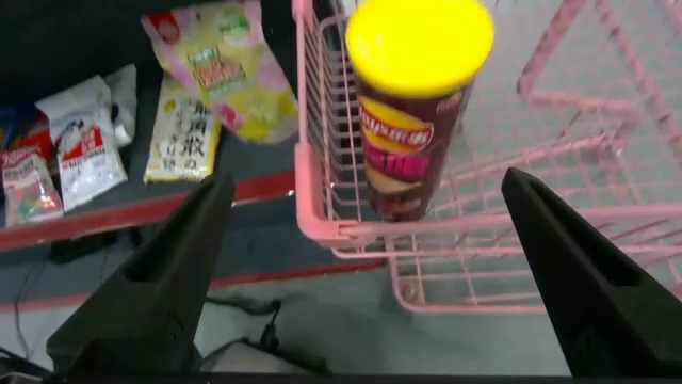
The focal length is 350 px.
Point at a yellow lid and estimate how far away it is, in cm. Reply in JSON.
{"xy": [418, 41], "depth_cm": 15.6}
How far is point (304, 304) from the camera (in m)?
0.97
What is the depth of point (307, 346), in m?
0.94
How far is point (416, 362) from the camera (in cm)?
85.1
